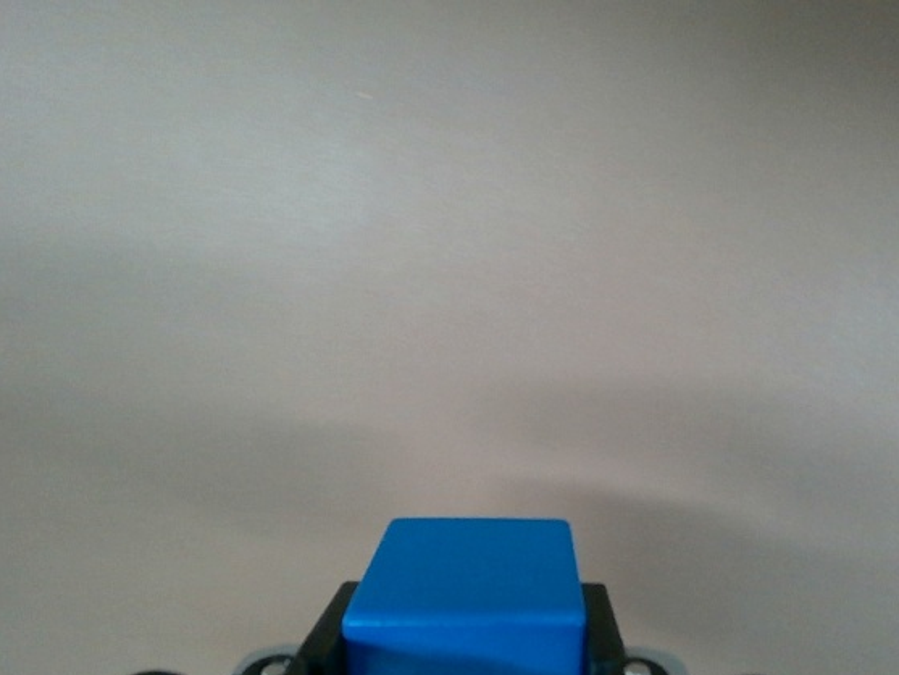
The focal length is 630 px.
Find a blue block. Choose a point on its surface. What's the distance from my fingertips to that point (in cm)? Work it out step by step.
Where the fingertips would meet: at (477, 617), depth ≈ 16.4 cm
Blue block: at (467, 614), depth ≈ 12.7 cm
Ahead = object depth − fingertip depth = 12.7 − 16.4 = -3.7 cm
Right of the fingertips ≈ 0.0 cm
Down from the fingertips ≈ -1.4 cm
Straight-line distance = √(ahead² + right² + down²) = √((-3.7)² + 0.0² + (-1.4)²) = 4.0 cm
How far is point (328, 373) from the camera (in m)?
0.301
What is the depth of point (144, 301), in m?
0.300
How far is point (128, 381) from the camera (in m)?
0.306
